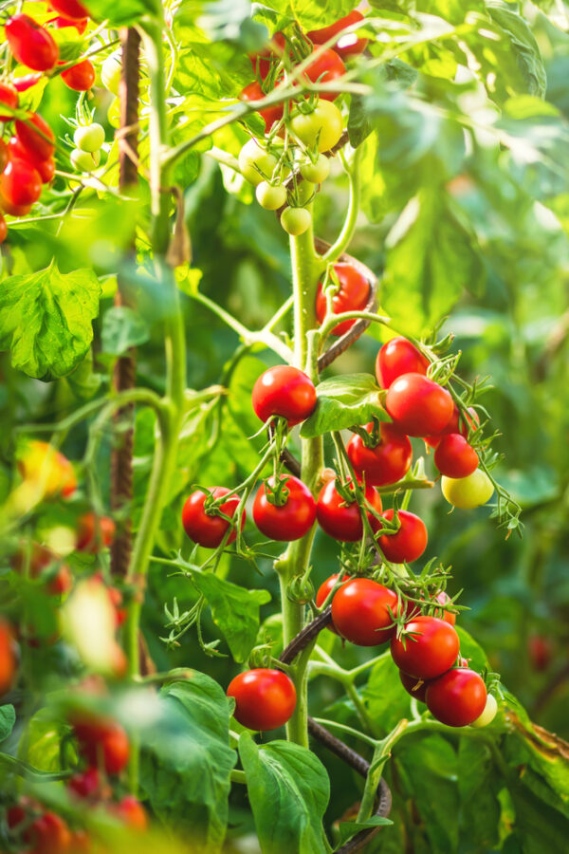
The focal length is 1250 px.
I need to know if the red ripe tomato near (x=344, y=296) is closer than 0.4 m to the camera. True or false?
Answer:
False
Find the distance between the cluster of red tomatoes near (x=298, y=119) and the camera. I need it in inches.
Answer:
25.6 in
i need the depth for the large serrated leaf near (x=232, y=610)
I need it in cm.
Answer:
69.6 cm
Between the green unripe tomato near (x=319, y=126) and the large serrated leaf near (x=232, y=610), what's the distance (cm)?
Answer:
26.7 cm
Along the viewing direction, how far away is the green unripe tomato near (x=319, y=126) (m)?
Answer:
0.649 m
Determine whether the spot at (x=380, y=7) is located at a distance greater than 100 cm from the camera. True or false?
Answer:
False
